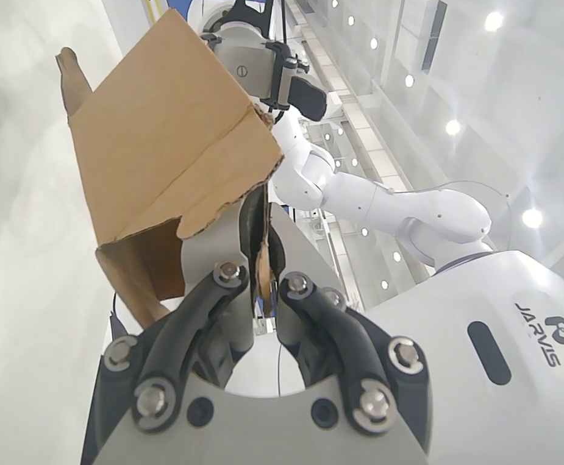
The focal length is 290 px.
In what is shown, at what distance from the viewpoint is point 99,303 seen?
35.0 cm

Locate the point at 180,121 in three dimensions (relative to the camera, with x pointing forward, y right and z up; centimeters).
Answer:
(10.2, -3.7, 4.1)

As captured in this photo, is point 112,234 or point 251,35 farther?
point 251,35

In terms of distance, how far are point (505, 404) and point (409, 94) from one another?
6.143m

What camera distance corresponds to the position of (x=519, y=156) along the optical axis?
3.814 meters

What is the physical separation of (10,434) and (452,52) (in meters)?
5.747

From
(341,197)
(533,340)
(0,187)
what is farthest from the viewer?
(341,197)

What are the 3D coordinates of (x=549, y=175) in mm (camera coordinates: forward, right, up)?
(3555, 3301, 690)

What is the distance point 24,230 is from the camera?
23.7cm

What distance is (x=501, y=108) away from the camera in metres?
3.859

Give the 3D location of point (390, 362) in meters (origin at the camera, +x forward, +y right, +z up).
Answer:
(0.071, 0.025, -0.030)

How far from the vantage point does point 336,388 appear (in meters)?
0.065

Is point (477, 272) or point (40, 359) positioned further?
point (477, 272)

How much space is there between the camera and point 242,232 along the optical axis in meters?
0.107

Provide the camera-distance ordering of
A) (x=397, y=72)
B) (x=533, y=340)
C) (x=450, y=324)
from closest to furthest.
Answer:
(x=533, y=340), (x=450, y=324), (x=397, y=72)

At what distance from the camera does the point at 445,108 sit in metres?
4.733

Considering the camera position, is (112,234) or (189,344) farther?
(112,234)

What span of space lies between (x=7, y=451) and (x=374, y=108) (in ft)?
23.188

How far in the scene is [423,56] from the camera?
493.7 centimetres

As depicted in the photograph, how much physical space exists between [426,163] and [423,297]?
18.204ft

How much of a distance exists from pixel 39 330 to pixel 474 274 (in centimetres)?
50.7

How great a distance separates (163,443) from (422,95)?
615.8 cm

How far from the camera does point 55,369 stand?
26.4 centimetres
